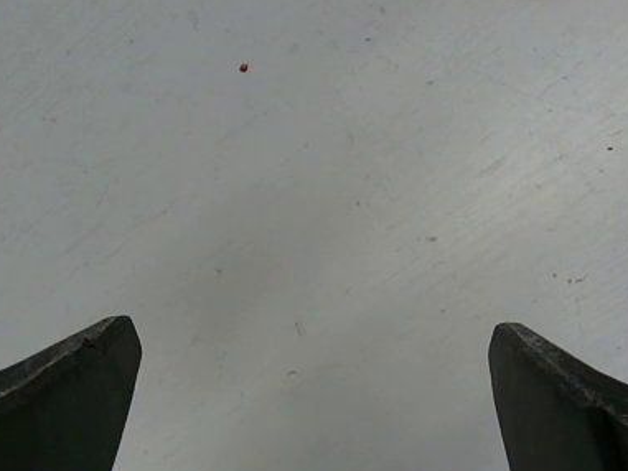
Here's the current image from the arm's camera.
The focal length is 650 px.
Operator: Not the pixel distance, the real one: how far is the spot at pixel column 398, row 45 from the spot at pixel column 42, row 140 (cm)?
Robot: I'd say 18.0 cm.
Operator: Kindly provide the distance between the spot at pixel column 175, row 359 and the spot at pixel column 66, row 180. Measure in cm.
Robot: 10.5 cm or so.
Operator: Seen from the camera, which is farther off, the spot at pixel column 399, row 181 or the spot at pixel column 42, row 140?
Robot: It's the spot at pixel column 42, row 140.
Operator: How far into the scene is the spot at pixel column 150, row 420, counting from the camera (cm)?
Robot: 29.0 cm from the camera.
Operator: Is the spot at pixel column 66, row 180 less than 70 cm from the camera?
Robot: yep
Operator: Tell me if the spot at pixel column 175, row 359 is nearer to the camera than 18 cm.
Robot: nope
Operator: Report the point-to-point distance between the spot at pixel column 150, row 420 and the spot at pixel column 526, row 259. Measure in cm.
Robot: 17.7 cm
Operator: What's the depth of the spot at pixel column 398, row 45 in this frame (cm)?
Robot: 27.0 cm, roughly.
